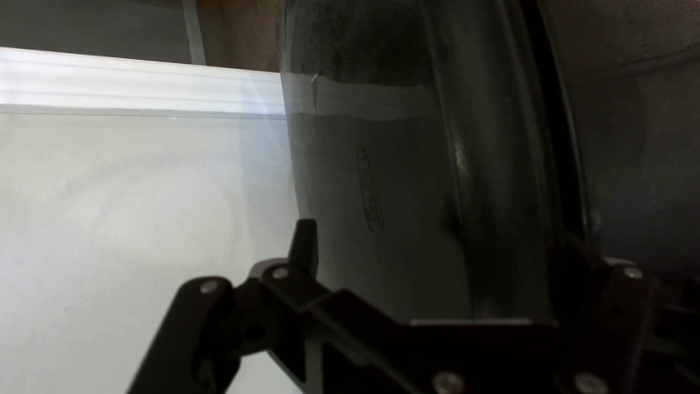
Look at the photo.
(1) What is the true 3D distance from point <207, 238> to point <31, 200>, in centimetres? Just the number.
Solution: 14.6
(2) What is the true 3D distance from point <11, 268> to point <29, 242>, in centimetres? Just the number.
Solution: 2.3
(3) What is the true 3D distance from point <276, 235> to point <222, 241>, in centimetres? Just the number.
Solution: 5.9
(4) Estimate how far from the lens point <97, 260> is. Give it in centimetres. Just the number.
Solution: 35.3
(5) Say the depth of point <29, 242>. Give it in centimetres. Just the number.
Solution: 33.0
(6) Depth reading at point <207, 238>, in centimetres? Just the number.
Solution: 40.7
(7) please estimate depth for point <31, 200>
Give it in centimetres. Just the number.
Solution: 33.7
